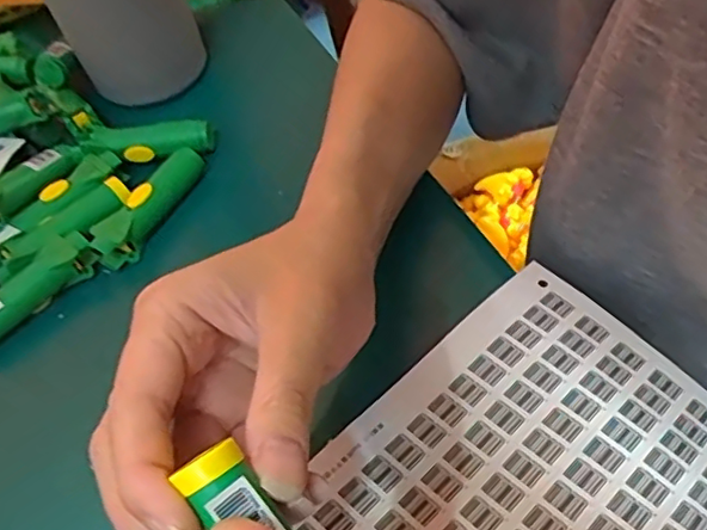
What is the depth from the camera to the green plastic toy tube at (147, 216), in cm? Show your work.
Edge pixels: (97, 260), (206, 161)
Physical size across the view: about 8.0 cm
Apparent size = sqrt((206 - 97)^2 + (260 - 161)^2) = 147 px
Focal length: about 670 px
Depth = focal length * physical size / apparent size = 670 * 8.0 / 147 = 36.5 cm
